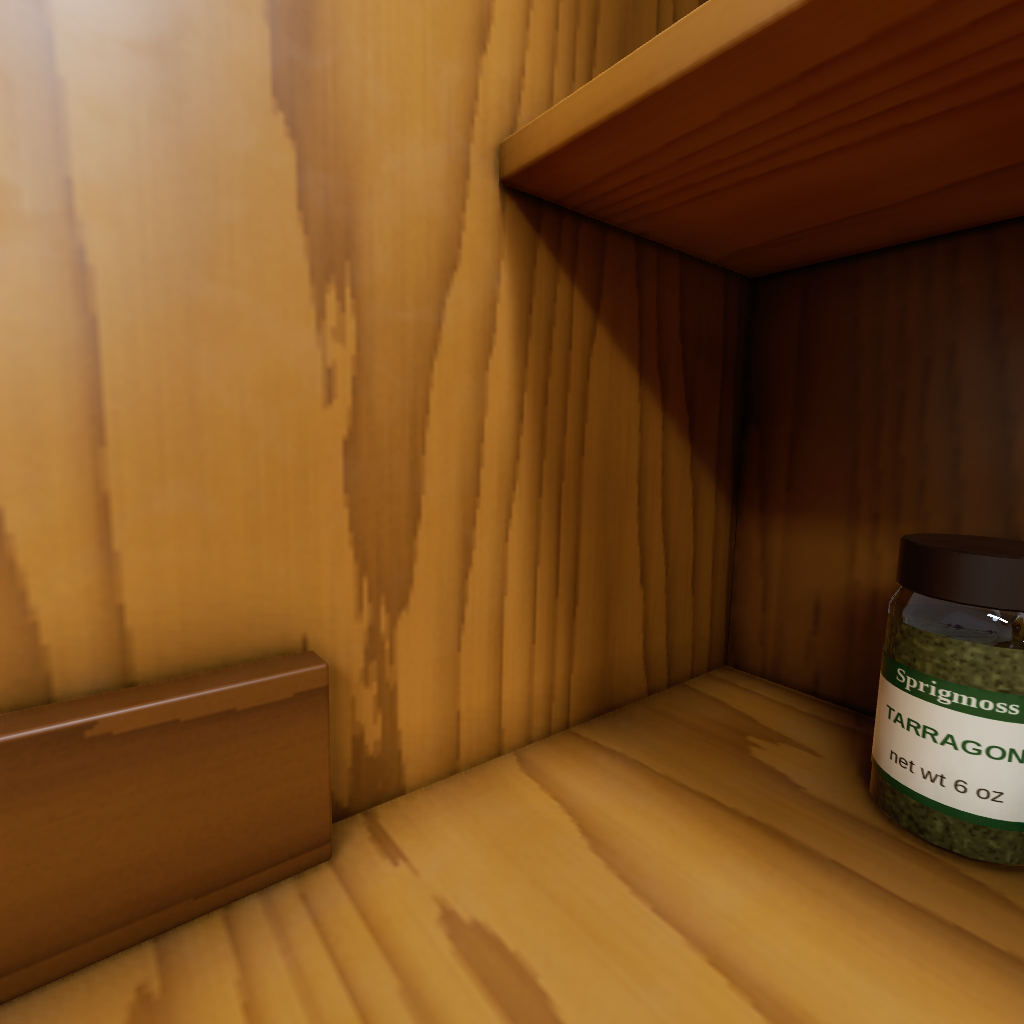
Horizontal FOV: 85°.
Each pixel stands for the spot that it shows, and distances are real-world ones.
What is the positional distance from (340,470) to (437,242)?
4.73 inches

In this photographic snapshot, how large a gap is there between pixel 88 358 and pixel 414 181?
0.516 ft

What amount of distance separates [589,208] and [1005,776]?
340mm

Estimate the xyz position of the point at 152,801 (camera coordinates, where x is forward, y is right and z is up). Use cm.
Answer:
(19.9, -12.8, -10.3)

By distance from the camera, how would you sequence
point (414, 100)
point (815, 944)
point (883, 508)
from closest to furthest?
point (815, 944) → point (414, 100) → point (883, 508)

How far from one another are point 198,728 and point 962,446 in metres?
0.429

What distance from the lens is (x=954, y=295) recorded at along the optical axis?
0.340 meters

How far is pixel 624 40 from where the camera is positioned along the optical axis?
330mm

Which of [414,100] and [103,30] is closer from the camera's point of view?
[103,30]

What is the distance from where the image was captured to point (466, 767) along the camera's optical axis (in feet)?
1.038

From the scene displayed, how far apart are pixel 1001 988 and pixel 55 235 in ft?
1.343

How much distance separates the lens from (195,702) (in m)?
0.204

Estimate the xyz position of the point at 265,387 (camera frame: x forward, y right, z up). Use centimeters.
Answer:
(23.0, -10.1, 5.1)

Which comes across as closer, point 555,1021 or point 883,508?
point 555,1021

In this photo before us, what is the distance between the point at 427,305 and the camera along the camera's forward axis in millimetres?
271

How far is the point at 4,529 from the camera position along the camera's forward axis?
0.186 metres

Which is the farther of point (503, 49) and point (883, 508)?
point (883, 508)

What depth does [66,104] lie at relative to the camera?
0.184 metres

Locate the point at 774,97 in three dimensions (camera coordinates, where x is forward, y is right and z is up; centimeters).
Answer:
(21.2, 10.0, 15.7)

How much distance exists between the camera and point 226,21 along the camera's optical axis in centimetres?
20.8

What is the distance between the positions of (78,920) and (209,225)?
0.250 meters

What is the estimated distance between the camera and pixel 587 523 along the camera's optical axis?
1.165 ft

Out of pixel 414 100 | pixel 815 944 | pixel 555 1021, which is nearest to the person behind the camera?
pixel 555 1021
